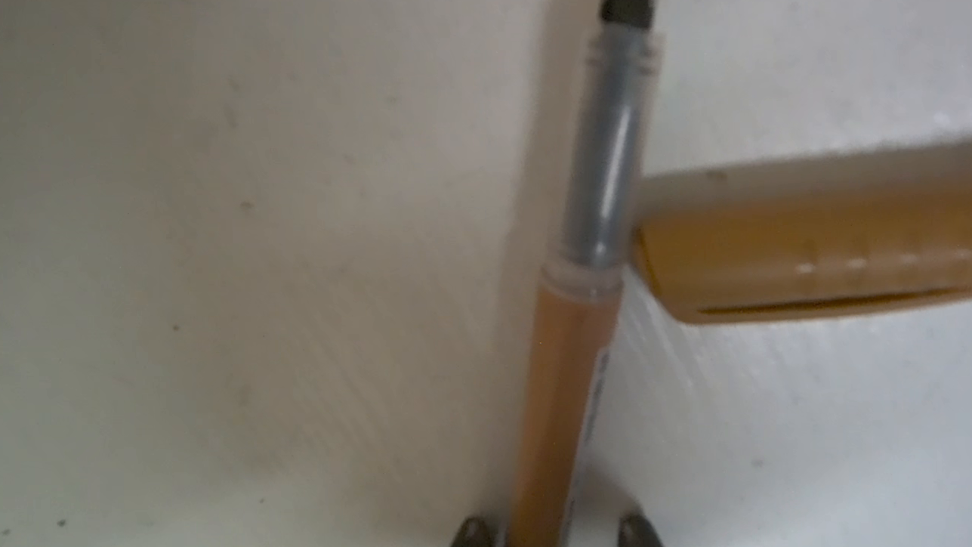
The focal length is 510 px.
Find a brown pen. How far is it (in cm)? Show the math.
Location: (576, 313)
Opposite edges: (543, 267), (620, 280)
Size in the image = √((620 - 543)² + (280 - 267)²) = 78 px
Actual size ≈ 1.1 cm
Distance from the camera = focal length × actual size / size in the image = 510 × 1.1 / 78 = 7.2 cm
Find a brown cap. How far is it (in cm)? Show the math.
Location: (899, 247)
Opposite edges: (879, 189), (890, 309)
Size in the image = √((890 - 879)² + (309 - 189)²) = 121 px
Actual size ≈ 1.6 cm
Distance from the camera = focal length × actual size / size in the image = 510 × 1.6 / 121 = 6.7 cm
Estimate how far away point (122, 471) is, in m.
0.092
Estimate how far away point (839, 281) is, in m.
0.064
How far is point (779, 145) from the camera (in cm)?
6.5
